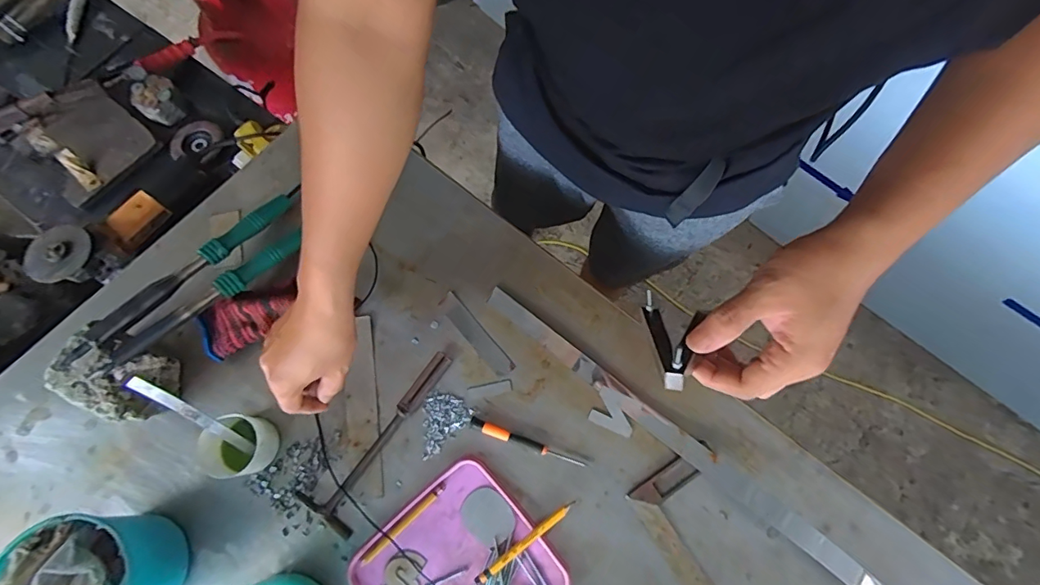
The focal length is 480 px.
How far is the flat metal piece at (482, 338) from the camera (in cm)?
60.4
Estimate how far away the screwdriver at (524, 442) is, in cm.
55.8
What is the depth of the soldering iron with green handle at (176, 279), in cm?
58.0
